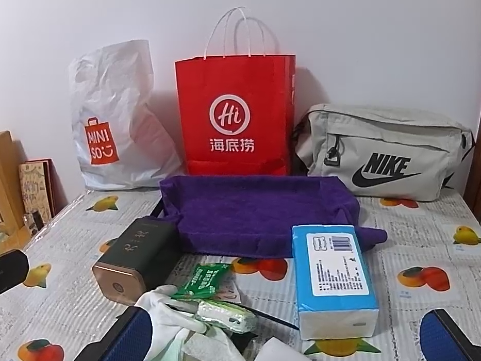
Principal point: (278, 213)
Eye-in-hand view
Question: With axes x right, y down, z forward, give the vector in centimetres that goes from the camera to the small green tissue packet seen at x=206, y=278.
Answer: -10.6, 7.9, 40.8

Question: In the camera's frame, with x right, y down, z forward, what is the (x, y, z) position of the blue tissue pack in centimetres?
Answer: 5.4, 8.4, 34.1

